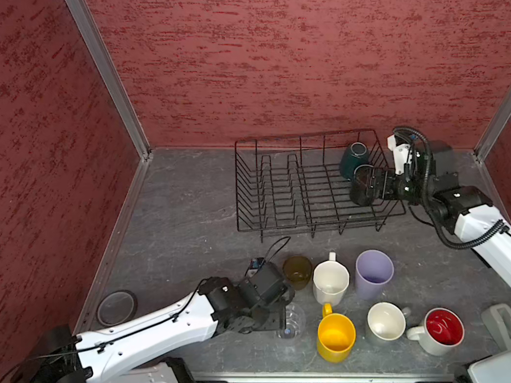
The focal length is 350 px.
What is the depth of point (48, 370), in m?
0.452
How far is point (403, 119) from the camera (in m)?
1.181
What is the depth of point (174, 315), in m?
0.510
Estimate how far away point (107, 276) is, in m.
0.957
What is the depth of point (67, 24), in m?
0.868
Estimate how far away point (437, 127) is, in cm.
120.3
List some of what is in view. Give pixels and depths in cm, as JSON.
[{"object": "dark green ceramic mug", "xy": [357, 154], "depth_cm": 105.0}, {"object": "cream white mug", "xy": [384, 320], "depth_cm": 82.7}, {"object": "white ceramic mug", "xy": [330, 277], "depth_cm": 87.7}, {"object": "lilac plastic cup", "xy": [376, 268], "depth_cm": 85.4}, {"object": "yellow mug", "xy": [336, 333], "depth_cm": 83.3}, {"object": "white mug red inside", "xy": [442, 330], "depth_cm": 83.6}]
